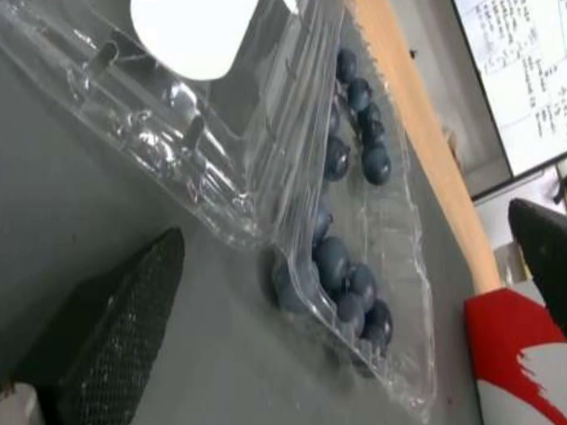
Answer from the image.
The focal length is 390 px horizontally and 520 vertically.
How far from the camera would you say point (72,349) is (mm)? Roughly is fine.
About 75 millimeters

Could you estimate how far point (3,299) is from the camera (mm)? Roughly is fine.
About 86 millimeters

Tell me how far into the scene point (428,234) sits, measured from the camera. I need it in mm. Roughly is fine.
About 390 millimeters

